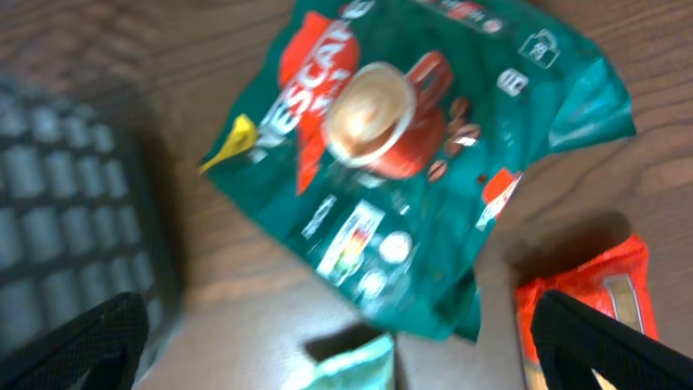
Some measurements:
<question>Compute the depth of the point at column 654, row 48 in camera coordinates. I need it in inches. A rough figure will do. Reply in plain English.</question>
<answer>Along the camera's viewing axis, the point at column 654, row 48 is 10 in out.</answer>
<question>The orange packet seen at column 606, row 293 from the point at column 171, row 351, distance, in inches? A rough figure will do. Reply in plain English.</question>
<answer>Measured in 3D, the distance from the orange packet seen at column 606, row 293 to the point at column 171, row 351 is 13 in.</answer>
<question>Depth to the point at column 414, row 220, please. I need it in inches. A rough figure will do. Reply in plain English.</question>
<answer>Along the camera's viewing axis, the point at column 414, row 220 is 7 in out.</answer>
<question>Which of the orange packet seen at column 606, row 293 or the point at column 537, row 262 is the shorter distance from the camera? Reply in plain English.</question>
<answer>Between the point at column 537, row 262 and the orange packet seen at column 606, row 293, the nearer to the camera turns out to be the orange packet seen at column 606, row 293.</answer>
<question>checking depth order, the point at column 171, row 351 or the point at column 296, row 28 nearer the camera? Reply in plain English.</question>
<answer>Comparing the point at column 171, row 351 with the point at column 296, row 28, the nearer to the camera is the point at column 296, row 28.</answer>
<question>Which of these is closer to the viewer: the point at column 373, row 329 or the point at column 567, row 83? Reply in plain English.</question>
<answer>Looking at the point at column 373, row 329 and the point at column 567, row 83, what sits nearer the lens is the point at column 567, row 83.</answer>
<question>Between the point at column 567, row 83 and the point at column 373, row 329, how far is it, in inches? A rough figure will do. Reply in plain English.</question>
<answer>In the real scene, the point at column 373, row 329 and the point at column 567, row 83 are separated by 8 in, point to point.</answer>
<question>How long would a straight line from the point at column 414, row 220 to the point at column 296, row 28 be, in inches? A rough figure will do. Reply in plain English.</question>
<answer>Measured point to point, the point at column 414, row 220 and the point at column 296, row 28 are 7 in apart.</answer>
